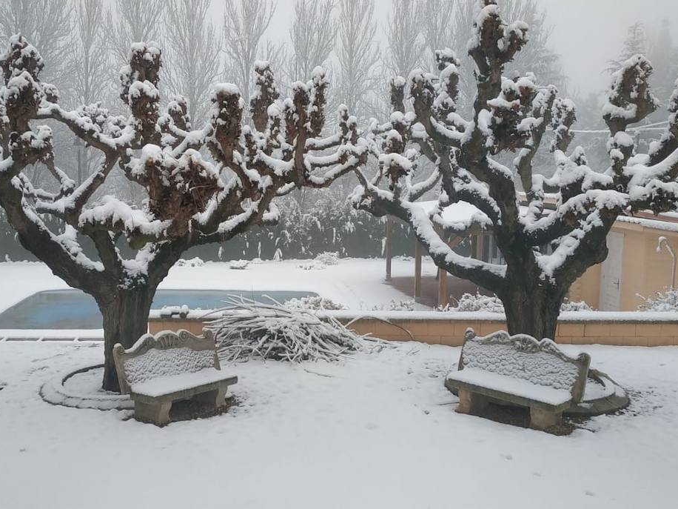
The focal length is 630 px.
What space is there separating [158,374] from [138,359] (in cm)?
26

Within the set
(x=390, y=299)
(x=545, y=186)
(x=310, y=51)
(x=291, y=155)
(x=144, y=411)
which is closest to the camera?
(x=144, y=411)

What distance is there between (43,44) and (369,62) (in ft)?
46.1

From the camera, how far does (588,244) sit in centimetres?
686

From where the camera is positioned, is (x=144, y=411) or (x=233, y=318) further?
(x=233, y=318)

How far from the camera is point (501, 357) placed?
629 cm

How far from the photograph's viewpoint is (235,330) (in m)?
8.45

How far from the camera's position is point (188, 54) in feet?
87.8

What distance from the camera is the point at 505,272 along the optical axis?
7436mm

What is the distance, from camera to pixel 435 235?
7.66m

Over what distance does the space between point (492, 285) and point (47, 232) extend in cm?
491

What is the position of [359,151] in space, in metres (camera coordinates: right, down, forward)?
(0.22, -1.13, 6.99)

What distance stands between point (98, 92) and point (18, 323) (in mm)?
17817

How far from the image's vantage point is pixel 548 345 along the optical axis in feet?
19.8

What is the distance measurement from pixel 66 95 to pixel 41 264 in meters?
10.4

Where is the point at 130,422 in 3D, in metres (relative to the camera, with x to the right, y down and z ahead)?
(-1.90, 1.53, 5.62)

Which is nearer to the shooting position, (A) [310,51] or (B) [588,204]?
(B) [588,204]

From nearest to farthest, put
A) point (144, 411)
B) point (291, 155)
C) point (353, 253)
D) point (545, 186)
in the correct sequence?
point (144, 411)
point (291, 155)
point (545, 186)
point (353, 253)

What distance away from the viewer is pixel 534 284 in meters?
7.13

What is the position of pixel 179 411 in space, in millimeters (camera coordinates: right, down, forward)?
(-1538, 1513, 5982)

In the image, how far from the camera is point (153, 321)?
8.34 metres

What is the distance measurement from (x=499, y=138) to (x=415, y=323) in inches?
130

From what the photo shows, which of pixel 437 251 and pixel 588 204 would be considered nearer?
pixel 588 204
